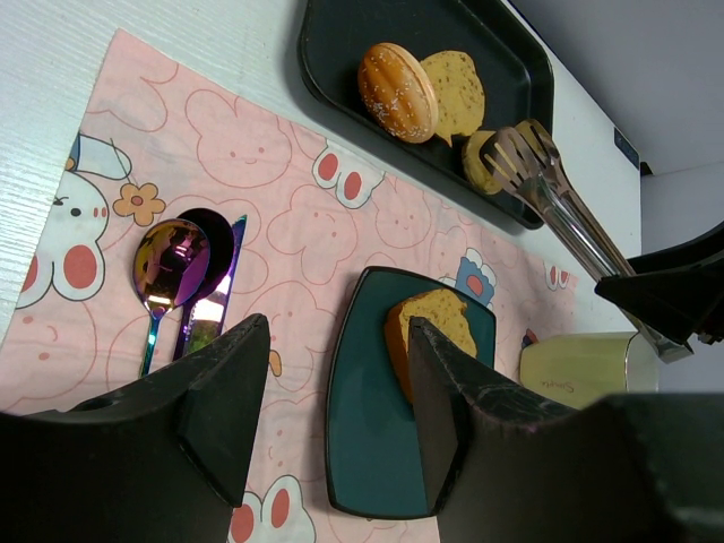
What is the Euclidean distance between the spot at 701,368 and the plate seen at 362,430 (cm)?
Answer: 67.2
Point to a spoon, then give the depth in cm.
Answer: 167,260, 24.4 cm
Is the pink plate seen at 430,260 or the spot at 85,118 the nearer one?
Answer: Not in frame.
